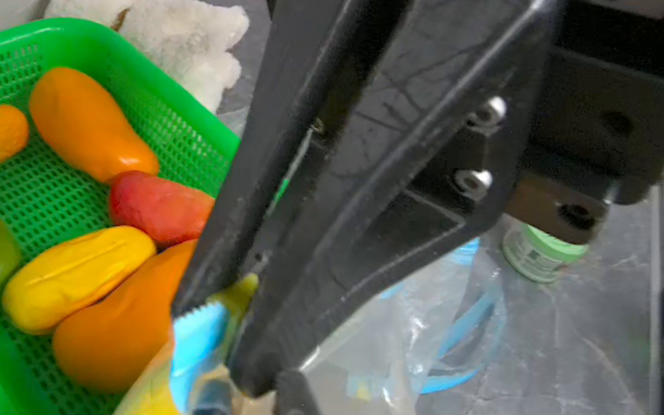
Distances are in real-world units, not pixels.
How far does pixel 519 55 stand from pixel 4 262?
41.1 cm

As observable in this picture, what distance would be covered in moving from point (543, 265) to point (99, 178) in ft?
1.503

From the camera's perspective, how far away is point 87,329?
366 millimetres

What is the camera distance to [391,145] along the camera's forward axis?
88mm

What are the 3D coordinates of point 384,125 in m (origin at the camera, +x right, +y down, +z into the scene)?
(0.008, -0.013, 0.089)

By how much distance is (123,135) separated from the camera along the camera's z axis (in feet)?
1.582

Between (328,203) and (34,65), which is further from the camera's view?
(34,65)

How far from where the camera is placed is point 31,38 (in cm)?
47.3

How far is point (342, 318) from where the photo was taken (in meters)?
0.108

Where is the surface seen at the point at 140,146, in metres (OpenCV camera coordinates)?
(-0.188, -0.056, 0.485)

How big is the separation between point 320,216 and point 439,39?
0.035 m

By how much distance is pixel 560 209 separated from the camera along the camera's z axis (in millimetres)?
130

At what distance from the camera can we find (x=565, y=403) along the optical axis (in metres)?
0.526

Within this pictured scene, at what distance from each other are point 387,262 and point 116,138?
16.86 inches

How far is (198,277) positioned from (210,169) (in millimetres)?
399

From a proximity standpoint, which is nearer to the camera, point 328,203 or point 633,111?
point 328,203

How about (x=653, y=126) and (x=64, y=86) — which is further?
(x=64, y=86)

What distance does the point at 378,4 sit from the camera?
105 millimetres

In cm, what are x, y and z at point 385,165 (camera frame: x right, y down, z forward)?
(0.8, -0.7, 8.8)

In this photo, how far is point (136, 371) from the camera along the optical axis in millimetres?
369

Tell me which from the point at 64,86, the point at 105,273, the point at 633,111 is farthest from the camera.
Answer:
the point at 64,86

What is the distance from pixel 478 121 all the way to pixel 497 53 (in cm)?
2.0

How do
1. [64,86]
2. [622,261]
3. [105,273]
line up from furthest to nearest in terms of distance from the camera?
[622,261], [64,86], [105,273]
